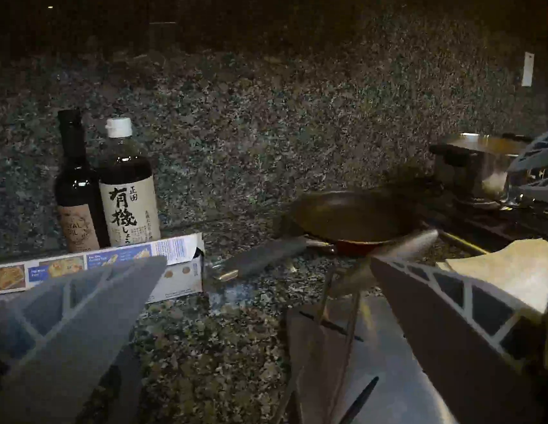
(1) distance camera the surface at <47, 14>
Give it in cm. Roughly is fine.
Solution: 34cm
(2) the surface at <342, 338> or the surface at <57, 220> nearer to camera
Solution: the surface at <342, 338>
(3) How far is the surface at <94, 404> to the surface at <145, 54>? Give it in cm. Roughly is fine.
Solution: 43cm
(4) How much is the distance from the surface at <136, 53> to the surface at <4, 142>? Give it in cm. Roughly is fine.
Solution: 23cm
